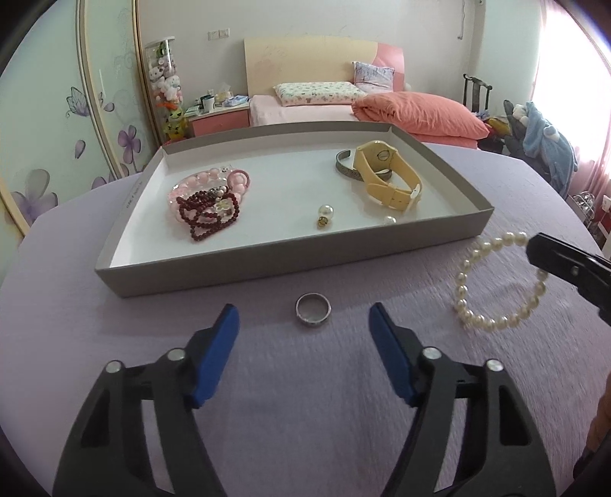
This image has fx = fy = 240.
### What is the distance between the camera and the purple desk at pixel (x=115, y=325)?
Approx. 12.3cm

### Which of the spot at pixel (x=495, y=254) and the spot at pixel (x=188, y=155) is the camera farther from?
The spot at pixel (x=188, y=155)

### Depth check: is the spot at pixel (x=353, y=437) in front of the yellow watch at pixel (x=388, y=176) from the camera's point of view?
Yes

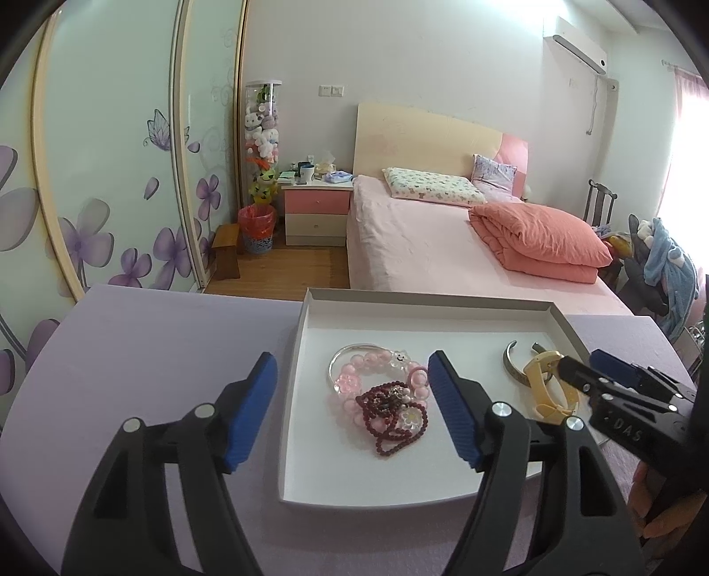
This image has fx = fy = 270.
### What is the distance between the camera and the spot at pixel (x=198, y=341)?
Approx. 24.6cm

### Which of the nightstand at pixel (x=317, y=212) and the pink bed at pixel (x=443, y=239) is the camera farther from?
The nightstand

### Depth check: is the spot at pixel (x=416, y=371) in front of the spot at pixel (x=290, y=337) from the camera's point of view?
Yes

